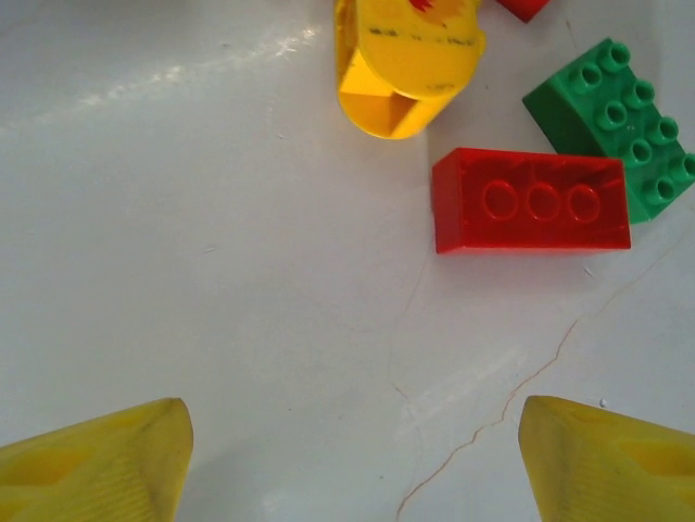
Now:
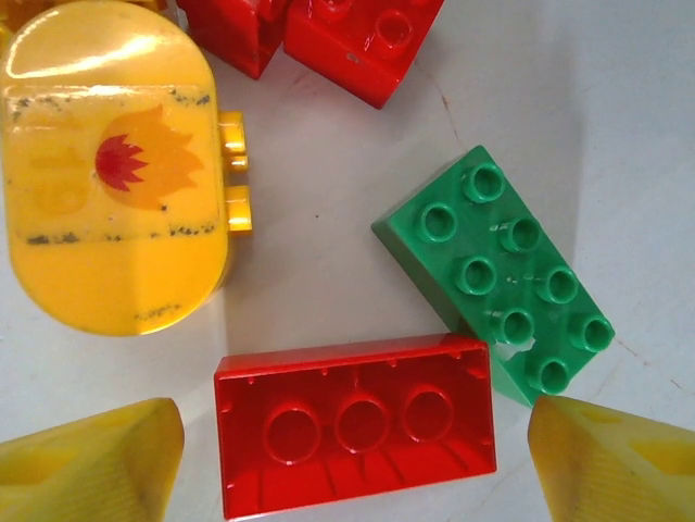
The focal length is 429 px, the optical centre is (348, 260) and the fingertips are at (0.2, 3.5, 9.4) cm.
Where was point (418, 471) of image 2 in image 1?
[579, 241]
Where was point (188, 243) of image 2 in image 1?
[458, 49]
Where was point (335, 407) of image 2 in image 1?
[526, 188]
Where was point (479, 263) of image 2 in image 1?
[614, 107]
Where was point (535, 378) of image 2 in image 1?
[652, 191]
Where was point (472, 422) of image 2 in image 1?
[613, 213]
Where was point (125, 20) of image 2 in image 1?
out of view
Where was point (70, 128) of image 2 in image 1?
out of view
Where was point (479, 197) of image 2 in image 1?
[614, 64]
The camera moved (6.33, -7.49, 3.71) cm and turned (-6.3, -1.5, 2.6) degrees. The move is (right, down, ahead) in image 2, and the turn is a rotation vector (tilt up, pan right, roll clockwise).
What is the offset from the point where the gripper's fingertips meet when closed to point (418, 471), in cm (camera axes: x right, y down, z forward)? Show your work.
Match in image 1: (579, 241)
Lens distortion: small
With the camera's turn undone = (579, 241) rotated by (6.3, 1.5, -2.6) degrees = (594, 182)
Shift in y = 182 − 471 = -289 px
Pixels from centre = 182 − 260 = -78 px
Depth = (focal length × move down − pixels from centre × move ahead) / shift = (429 × (-7.49) − (-78) × 3.71) / (-289) = (-3213.21 − (-289.38)) / (-289) = -2923.83 / (-289) = 10.1 cm
Right of the camera = (x − centre x) × depth / focal length = (418 − 348) × 10.1 / 429 = 1.6 cm
Down from the camera = (y − centre y) × depth / focal length = (471 − 260) × 10.1 / 429 = 5.0 cm
From the fingertips = (right, down, depth) − fingertips = (1.6, 5.0, 10.1) − (0.2, 3.5, 9.4) = (1.4, 1.5, 0.7) cm
If I closed now, would that point be between the fingertips? maybe
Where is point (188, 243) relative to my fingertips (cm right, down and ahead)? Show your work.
Match in image 1: (458, 49)
Lens distortion: small
With the camera's turn undone = (458, 49) rotated by (6.3, 1.5, -2.6) degrees = (466, -21)
Shift in x = 466 − 188 = 278 px
Pixels from centre = 466 − 348 = 118 px
Depth = (focal length × move right − pixels from centre × move ahead) / shift = (429 × 6.33 − 118 × 3.71) / 278 = (2715.57 − 437.78) / 278 = 2277.79 / 278 = 8.2 cm
Right of the camera = (x − centre x) × depth / focal length = (188 − 348) × 8.2 / 429 = -3.1 cm
Down from the camera = (y − centre y) × depth / focal length = (243 − 260) × 8.2 / 429 = -0.3 cm
From the fingertips = (right, down, depth) − fingertips = (-3.1, -0.3, 8.2) − (0.2, 3.5, 9.4) = (-3.3, -3.8, -1.2) cm
If I closed now, would that point be between the fingertips? no
